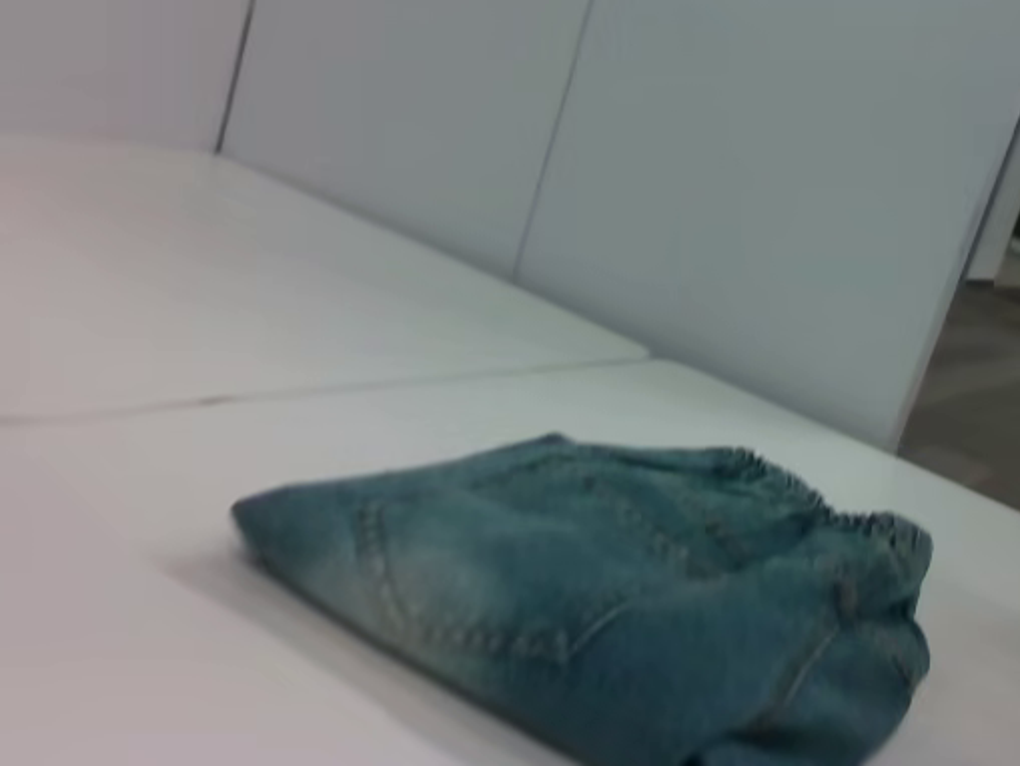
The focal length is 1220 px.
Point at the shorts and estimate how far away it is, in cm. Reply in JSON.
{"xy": [604, 596], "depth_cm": 43.7}
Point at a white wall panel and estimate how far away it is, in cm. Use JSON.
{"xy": [802, 67], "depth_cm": 101.5}
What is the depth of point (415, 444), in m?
0.660
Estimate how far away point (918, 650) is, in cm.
53.1
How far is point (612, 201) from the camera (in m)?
1.106
